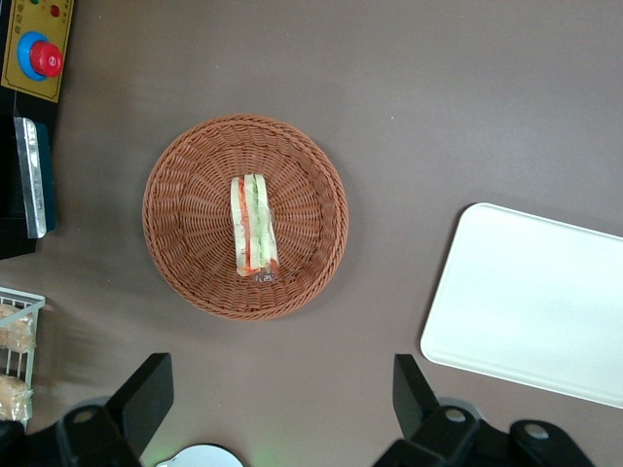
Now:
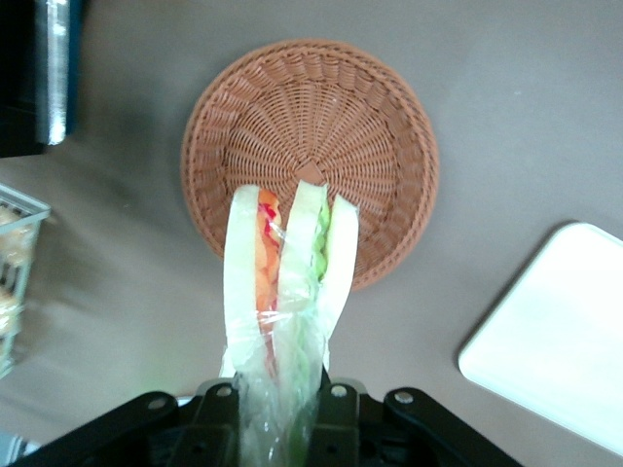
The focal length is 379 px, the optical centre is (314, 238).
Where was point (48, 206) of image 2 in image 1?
[43, 296]
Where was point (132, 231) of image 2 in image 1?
[117, 300]
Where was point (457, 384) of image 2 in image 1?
[428, 370]
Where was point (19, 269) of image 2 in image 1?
[26, 355]
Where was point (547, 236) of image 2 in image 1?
[456, 221]
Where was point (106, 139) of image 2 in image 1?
[83, 229]
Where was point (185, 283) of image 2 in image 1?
[170, 336]
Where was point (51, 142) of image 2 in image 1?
[36, 237]
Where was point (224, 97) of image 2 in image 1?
[167, 173]
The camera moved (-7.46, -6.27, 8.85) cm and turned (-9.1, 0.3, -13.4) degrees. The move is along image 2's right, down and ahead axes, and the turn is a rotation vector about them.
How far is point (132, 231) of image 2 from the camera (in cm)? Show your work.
Same point in image 1: (117, 300)
Lens distortion: small
With the camera's turn undone = (117, 300) rotated by (9.1, -0.3, 13.4) degrees = (113, 193)
Disparity in y = 193 - 231 = -38 px
Pixels from centre = 193 - 238 = -45 px
Depth = (focal length * move down - pixels from centre * move ahead) / disparity = (379 * (-6.27) - (-45) * 8.85) / (-38) = (-2376.33 - (-398.25)) / (-38) = -1978.08 / (-38) = 52.1 cm
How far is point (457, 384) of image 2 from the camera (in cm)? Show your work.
Same point in image 1: (428, 370)
Lens distortion: small
With the camera's turn undone = (428, 370) rotated by (9.1, -0.3, 13.4) degrees = (395, 327)
Disparity in x = 395 - 457 = -62 px
Pixels from centre = 395 - 314 = 81 px
Depth = (focal length * move right - pixels from centre * move ahead) / disparity = (379 * (-7.46) - 81 * 8.85) / (-62) = (-2827.34 - 716.85) / (-62) = -3544.19 / (-62) = 57.2 cm
